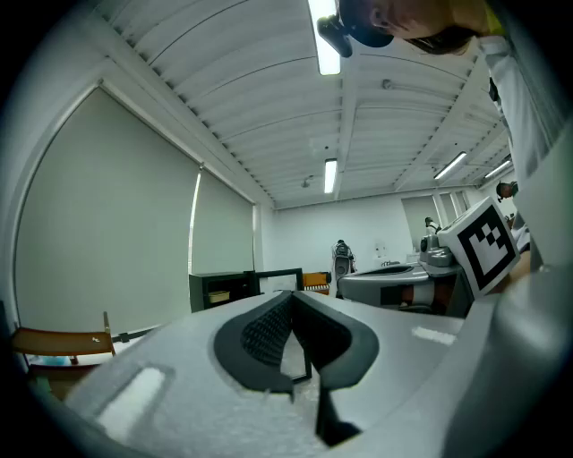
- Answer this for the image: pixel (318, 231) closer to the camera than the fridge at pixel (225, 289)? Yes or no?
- No.
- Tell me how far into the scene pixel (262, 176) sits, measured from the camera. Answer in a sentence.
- It's about 2.86 m away.
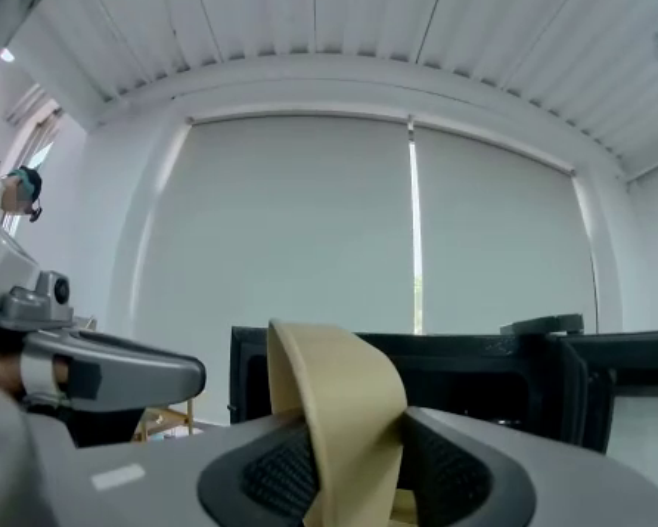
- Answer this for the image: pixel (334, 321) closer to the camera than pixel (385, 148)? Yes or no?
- Yes.
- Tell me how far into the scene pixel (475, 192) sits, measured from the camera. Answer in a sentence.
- It's about 1.34 m away.
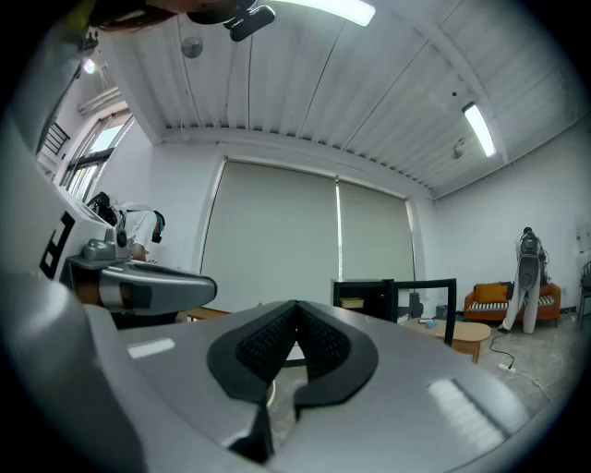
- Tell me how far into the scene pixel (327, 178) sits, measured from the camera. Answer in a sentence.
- It's about 2.11 m away.
